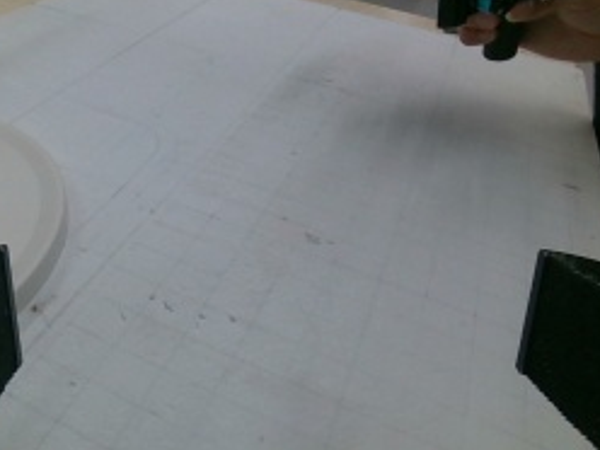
Q: Point (x=247, y=390) and point (x=581, y=18): which is further from the camera?
A: Point (x=581, y=18)
Q: Point (x=509, y=240) and point (x=22, y=245): which is further from the camera?
A: Point (x=509, y=240)
Q: Point (x=13, y=349) and point (x=489, y=400): which is further from the camera?
A: Point (x=489, y=400)
Q: Taking 90mm as the threshold, is point (x=81, y=400) beyond it from the camera?
A: Yes
Q: How far is point (x=13, y=349) from point (x=247, y=390)? (in millimetres)
A: 140mm
Q: What's the straight distance from point (x=509, y=240) over to point (x=489, y=400)? (in millimetres)
A: 120mm
